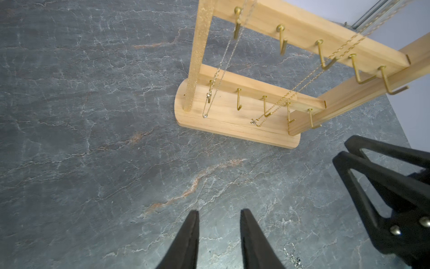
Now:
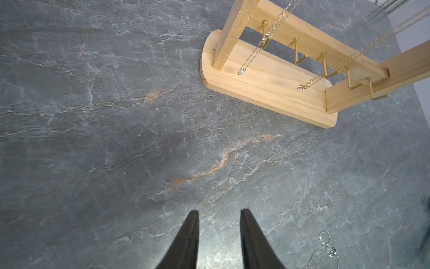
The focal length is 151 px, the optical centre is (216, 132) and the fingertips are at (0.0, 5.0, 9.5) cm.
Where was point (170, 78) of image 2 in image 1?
[150, 121]
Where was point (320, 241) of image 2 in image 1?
[284, 253]
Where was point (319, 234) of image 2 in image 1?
[283, 246]
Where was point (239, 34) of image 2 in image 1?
[193, 91]
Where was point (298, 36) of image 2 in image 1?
[239, 87]
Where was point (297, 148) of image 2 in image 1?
[262, 169]
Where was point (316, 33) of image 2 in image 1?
[253, 83]
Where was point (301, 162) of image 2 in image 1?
[265, 182]
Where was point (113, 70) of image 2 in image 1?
[105, 121]
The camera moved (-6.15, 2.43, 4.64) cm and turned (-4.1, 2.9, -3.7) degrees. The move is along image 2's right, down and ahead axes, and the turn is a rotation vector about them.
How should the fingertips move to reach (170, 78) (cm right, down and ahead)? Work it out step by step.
Match in image 1: (150, 121)
Lens distortion: small
With the camera's turn undone = (150, 121) rotated by (4.1, -2.9, 3.7) degrees = (141, 105)
Disparity in x = 141 - 170 = -29 px
Pixels from centre = 141 - 216 = -75 px
Depth = (focal length · move right - pixels from centre · move ahead) / disparity = (151 · (-6.15) - (-75) · 4.64) / (-29) = (-928.65 - (-348)) / (-29) = -580.65 / (-29) = 20.0 cm
Right of the camera ≈ -6.1 cm
Down from the camera ≈ -6.7 cm
From the fingertips = (right, down, depth) - fingertips = (-6.1, -6.7, 20.0) - (0.0, 5.0, 9.5) = (-6.1, -11.7, 10.5) cm
Between the fingers? no
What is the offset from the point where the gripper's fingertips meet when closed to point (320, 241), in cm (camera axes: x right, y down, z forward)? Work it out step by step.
Match in image 1: (284, 253)
Lens distortion: small
With the camera's turn undone = (284, 253) rotated by (4.1, -2.9, 3.7) degrees = (265, 238)
Disparity in x = 265 - 320 = -55 px
Pixels from centre = 265 - 216 = 49 px
Depth = (focal length · move right - pixels from centre · move ahead) / disparity = (151 · (-6.15) - 49 · 4.64) / (-55) = (-928.65 - 227.36) / (-55) = -1156.01 / (-55) = 21.0 cm
Right of the camera ≈ 14.4 cm
Down from the camera ≈ 14.2 cm
From the fingertips = (right, down, depth) - fingertips = (14.4, 14.2, 21.0) - (0.0, 5.0, 9.5) = (14.4, 9.2, 11.5) cm
Between the fingers? no
